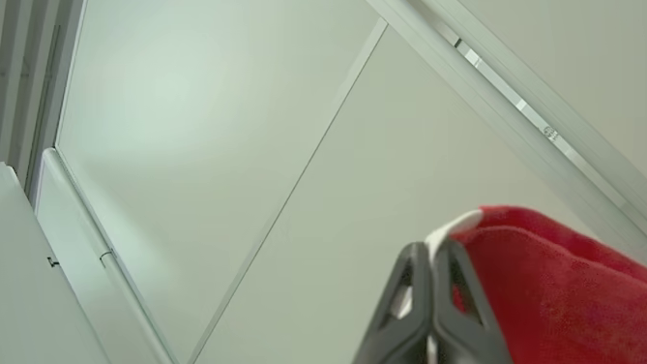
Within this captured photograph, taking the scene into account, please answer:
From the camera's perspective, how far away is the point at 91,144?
1234 mm

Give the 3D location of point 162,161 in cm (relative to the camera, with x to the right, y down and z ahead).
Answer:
(-31.1, -3.9, 103.1)

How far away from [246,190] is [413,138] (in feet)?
1.15

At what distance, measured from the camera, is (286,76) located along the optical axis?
783mm

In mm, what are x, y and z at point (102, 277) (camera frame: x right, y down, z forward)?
(-494, 221, 1184)

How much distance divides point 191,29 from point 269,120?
0.26m

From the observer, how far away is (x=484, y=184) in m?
0.55

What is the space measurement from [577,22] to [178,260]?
83.3 cm

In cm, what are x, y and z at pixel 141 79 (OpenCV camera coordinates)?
(-36.0, -20.4, 106.9)

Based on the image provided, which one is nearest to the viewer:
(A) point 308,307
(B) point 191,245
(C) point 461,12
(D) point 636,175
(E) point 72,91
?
(D) point 636,175

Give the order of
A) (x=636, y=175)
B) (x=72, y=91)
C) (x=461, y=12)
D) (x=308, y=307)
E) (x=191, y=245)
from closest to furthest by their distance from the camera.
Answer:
(x=636, y=175), (x=461, y=12), (x=308, y=307), (x=191, y=245), (x=72, y=91)

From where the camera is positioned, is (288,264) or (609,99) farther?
(288,264)

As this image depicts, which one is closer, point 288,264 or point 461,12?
point 461,12

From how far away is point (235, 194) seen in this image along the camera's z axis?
879 millimetres

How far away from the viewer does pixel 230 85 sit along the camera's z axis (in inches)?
34.51

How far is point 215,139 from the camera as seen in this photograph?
914 mm

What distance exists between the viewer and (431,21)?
603 millimetres

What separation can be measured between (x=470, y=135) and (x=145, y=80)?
73.9 centimetres

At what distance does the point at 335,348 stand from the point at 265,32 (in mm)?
512

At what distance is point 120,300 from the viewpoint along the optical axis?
113.2 cm

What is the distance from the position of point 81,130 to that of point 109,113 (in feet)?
0.47

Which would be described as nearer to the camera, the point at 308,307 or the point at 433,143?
the point at 433,143

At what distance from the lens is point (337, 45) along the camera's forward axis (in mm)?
708
